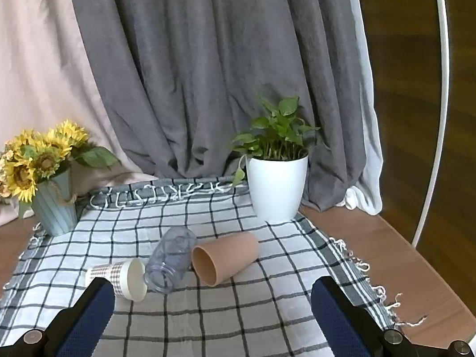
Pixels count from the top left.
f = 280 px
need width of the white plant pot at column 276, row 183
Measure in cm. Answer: Looks like 12.2cm.
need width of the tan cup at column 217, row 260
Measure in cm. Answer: Looks like 6.9cm.
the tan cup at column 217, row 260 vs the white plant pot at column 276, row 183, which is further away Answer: I think the white plant pot.
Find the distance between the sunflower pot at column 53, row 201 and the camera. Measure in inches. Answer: Roughly 23.3in.
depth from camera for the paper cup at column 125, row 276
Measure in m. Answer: Looks like 0.408m.
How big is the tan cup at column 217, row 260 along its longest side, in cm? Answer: Somewhere around 12.1cm.
